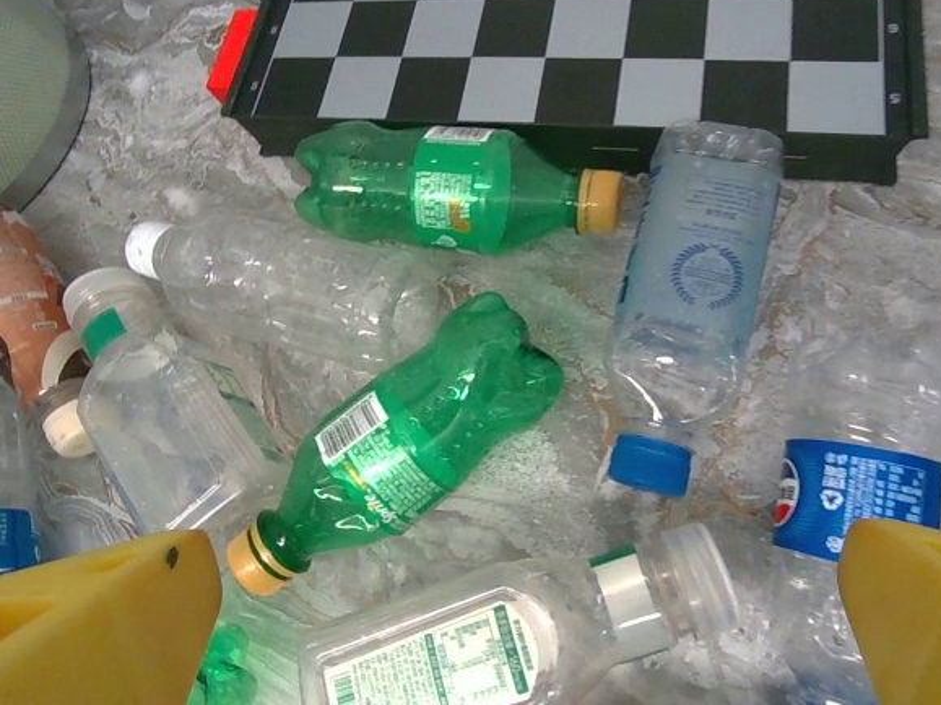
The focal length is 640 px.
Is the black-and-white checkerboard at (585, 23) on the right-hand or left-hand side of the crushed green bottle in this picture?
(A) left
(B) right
B

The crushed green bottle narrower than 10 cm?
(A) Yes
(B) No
A

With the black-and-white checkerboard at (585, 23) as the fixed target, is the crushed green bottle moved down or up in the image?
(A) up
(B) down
A

